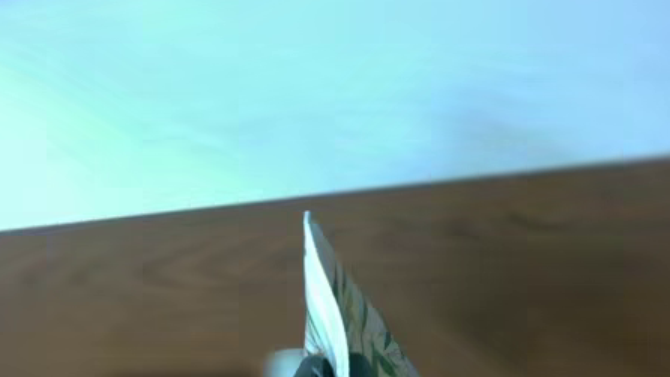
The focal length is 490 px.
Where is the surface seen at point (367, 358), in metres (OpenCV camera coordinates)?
(0.007, 0.035, 0.098)

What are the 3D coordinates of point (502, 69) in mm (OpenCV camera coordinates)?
(177, -125, 523)

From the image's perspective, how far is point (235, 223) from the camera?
710 mm

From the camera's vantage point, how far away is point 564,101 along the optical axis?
552 mm

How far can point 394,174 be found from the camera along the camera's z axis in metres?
0.66

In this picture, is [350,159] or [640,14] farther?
[350,159]

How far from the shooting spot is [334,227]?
0.67 meters

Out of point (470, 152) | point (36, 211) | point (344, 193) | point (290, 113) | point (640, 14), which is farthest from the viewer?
point (36, 211)

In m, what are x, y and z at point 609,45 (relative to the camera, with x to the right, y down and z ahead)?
(0.274, -0.142, 0.495)

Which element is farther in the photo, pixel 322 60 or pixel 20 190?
pixel 20 190

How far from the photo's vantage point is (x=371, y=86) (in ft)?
1.79

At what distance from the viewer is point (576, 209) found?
0.61 m

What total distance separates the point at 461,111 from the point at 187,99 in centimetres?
31.8

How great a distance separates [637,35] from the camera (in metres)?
0.49

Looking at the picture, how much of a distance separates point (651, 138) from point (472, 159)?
0.692ft

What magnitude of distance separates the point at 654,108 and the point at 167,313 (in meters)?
0.64

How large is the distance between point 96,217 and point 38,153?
13.9 centimetres

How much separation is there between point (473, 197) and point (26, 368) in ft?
2.07

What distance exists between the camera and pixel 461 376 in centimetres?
50.2

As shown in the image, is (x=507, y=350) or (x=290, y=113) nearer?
(x=507, y=350)

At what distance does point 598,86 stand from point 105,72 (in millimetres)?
541

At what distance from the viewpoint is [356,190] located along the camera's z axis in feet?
2.24

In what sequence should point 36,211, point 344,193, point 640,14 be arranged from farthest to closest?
point 36,211 > point 344,193 > point 640,14
